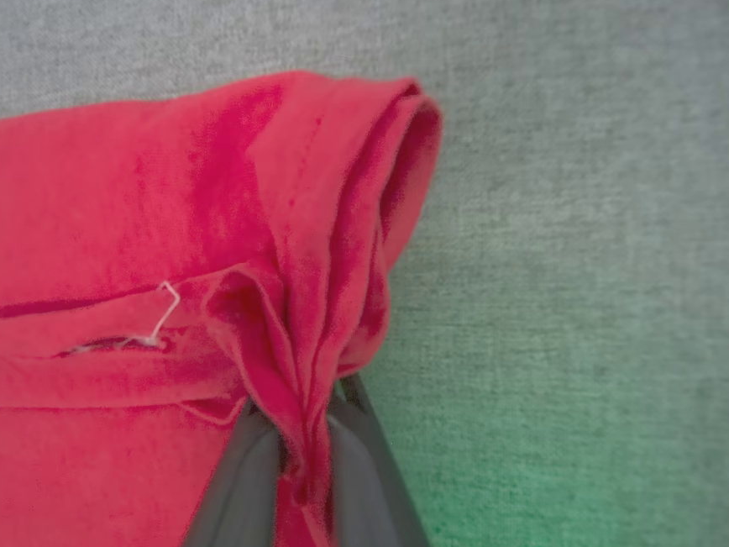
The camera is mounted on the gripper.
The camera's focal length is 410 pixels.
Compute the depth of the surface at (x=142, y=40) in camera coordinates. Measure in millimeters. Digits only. 97
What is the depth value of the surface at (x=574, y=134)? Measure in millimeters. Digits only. 88
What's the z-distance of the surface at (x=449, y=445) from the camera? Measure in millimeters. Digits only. 91
